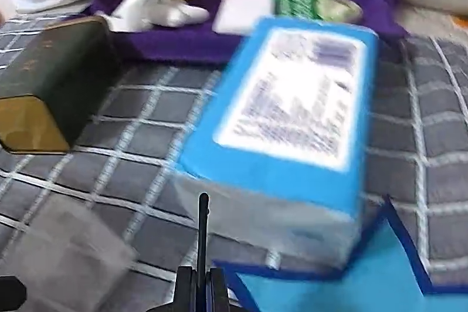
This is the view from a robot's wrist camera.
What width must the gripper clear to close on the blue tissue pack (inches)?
3.3
